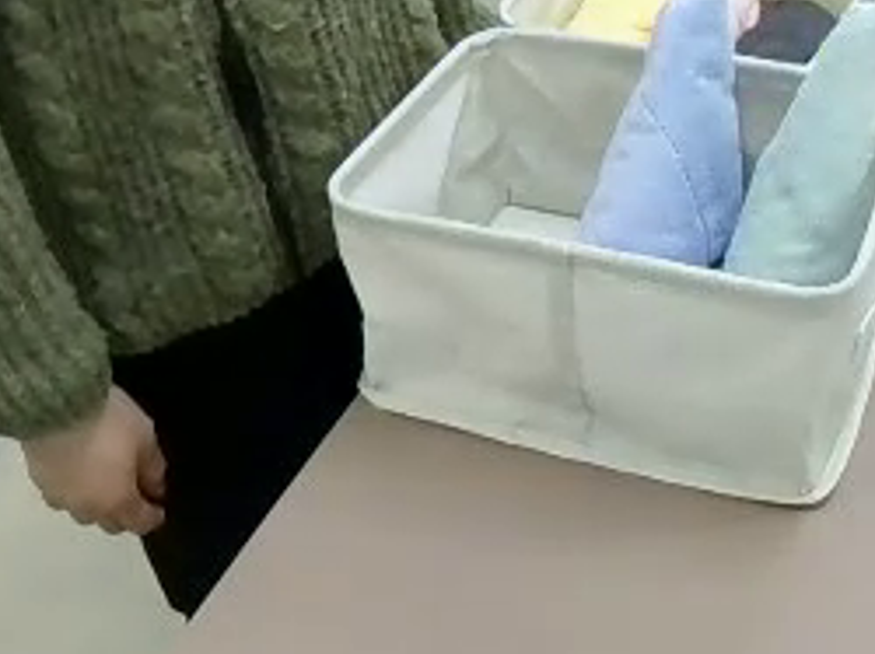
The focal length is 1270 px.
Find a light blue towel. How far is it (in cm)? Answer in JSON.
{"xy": [670, 183], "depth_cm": 66.4}
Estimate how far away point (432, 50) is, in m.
0.803
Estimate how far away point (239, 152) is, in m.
0.684
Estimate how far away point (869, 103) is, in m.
0.659
